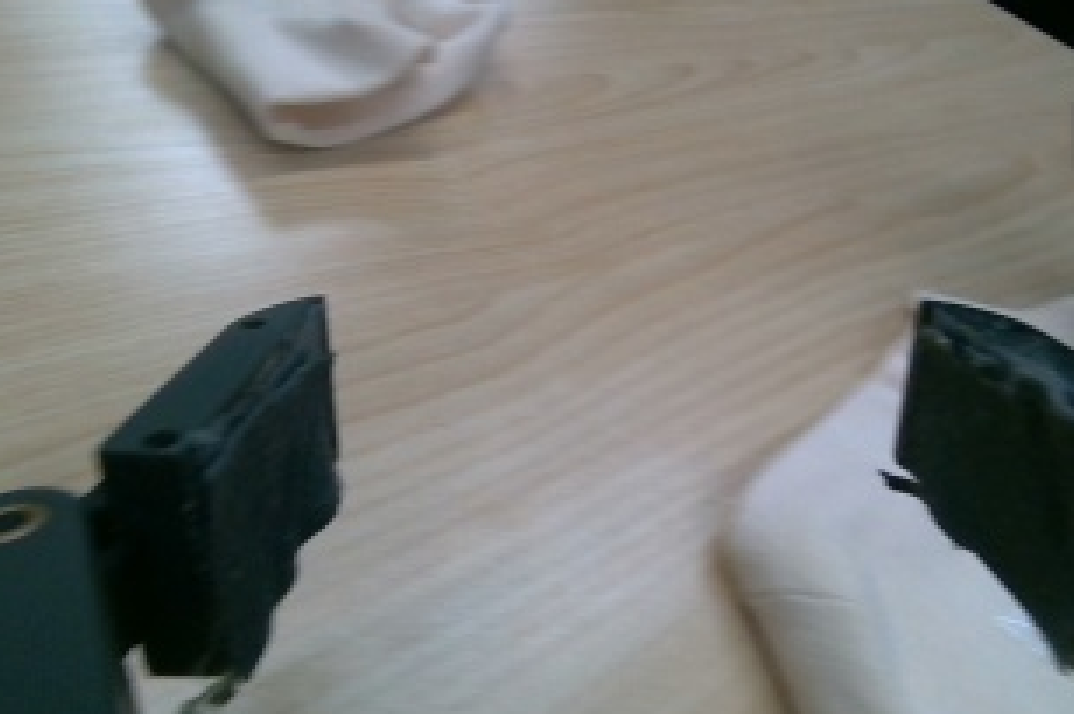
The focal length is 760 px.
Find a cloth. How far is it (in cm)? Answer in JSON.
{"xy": [337, 57], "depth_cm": 21.3}
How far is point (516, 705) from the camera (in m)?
0.128
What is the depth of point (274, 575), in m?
0.079
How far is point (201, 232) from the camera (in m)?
0.186
